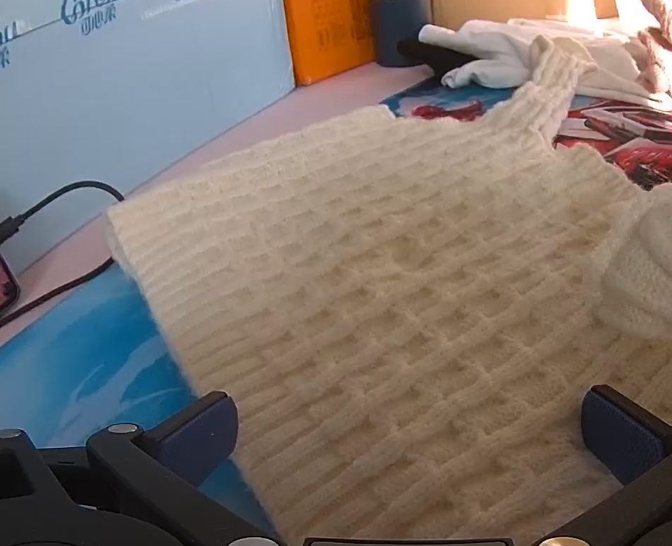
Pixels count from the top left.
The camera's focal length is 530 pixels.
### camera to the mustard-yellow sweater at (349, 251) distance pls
not in view

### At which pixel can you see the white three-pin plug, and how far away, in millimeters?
can't see any white three-pin plug

### At which pixel can you see the cream knit sweater, and how far away, in millimeters?
(395, 289), 197 millimetres

